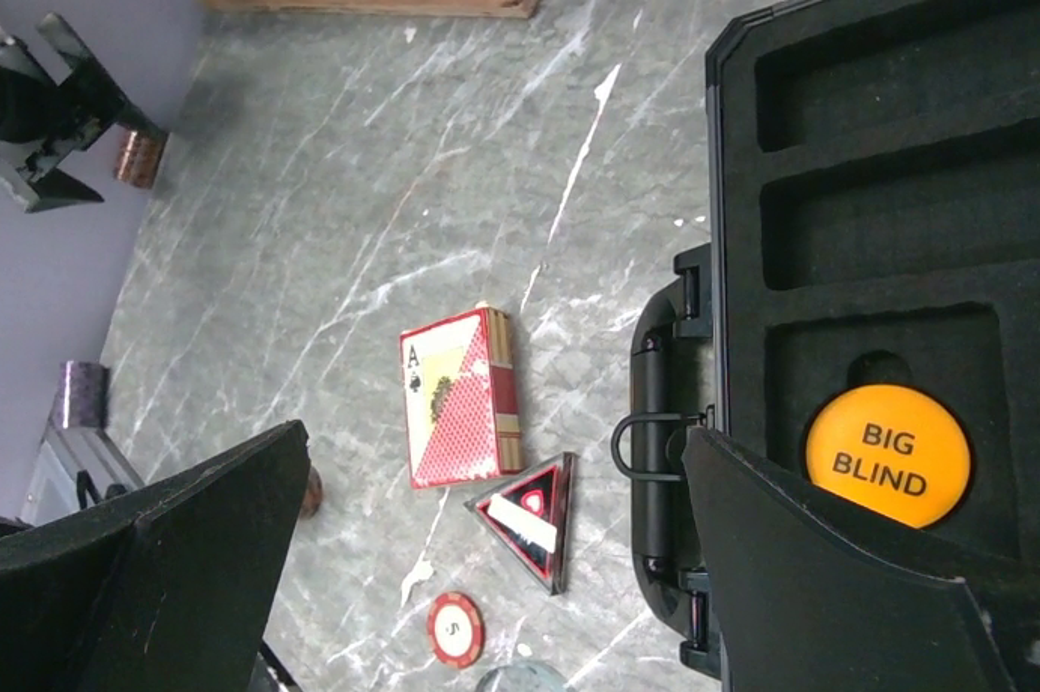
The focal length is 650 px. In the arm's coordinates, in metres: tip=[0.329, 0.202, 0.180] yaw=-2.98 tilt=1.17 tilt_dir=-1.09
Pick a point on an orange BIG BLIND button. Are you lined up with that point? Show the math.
Orange BIG BLIND button: at (885, 450)
Going straight down, the gripper lands at: (741, 463)
Offset right in the picture ≈ 0.061 m
Offset up in the picture ≈ 0.001 m
Picture right, in the arm's axes = (cos(yaw), sin(yaw)) = (cos(-2.98), sin(-2.98)) = (-0.987, -0.161)
Picture up, in the arm's axes = (-sin(yaw), cos(yaw)) = (0.161, -0.987)
Move = offset right · picture right + offset up · picture up = 0.061 · (-0.987, -0.161) + 0.001 · (0.161, -0.987) = (-0.060, -0.011) m
Goal = tip + move = (0.329, 0.202) + (-0.060, -0.011) = (0.269, 0.191) m
Distance to move = √((-0.060)² + (-0.011)²) = 0.061 m
Lined up (within 0.02 m)? 0.061 ≥ 0.02, so no
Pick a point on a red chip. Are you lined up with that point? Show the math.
Red chip: at (456, 625)
Going straight down, the gripper lands at: (741, 463)
Offset right in the picture ≈ -0.162 m
Offset up in the picture ≈ -0.085 m
Picture right, in the arm's axes = (cos(yaw), sin(yaw)) = (cos(-2.98), sin(-2.98)) = (-0.987, -0.161)
Picture up, in the arm's axes = (-sin(yaw), cos(yaw)) = (0.161, -0.987)
Move = offset right · picture right + offset up · picture up = -0.162 · (-0.987, -0.161) + (-0.085) · (0.161, -0.987) = (0.146, 0.110) m
Goal = tip + move = (0.329, 0.202) + (0.146, 0.110) = (0.475, 0.312) m
Distance to move = √(0.146² + 0.110²) = 0.183 m
Lined up (within 0.02 m)? 0.183 ≥ 0.02, so no
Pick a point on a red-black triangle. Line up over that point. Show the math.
Red-black triangle: at (536, 489)
Going straight down, the gripper lands at: (741, 463)
Offset right in the picture ≈ -0.102 m
Offset up in the picture ≈ -0.012 m
Picture right, in the arm's axes = (cos(yaw), sin(yaw)) = (cos(-2.98), sin(-2.98)) = (-0.987, -0.161)
Picture up, in the arm's axes = (-sin(yaw), cos(yaw)) = (0.161, -0.987)
Move = offset right · picture right + offset up · picture up = -0.102 · (-0.987, -0.161) + (-0.012) · (0.161, -0.987) = (0.099, 0.028) m
Goal = tip + move = (0.329, 0.202) + (0.099, 0.028) = (0.428, 0.230) m
Distance to move = √(0.099² + 0.028²) = 0.103 m
Already lined up (within 0.02 m)? 0.103 ≥ 0.02, so no
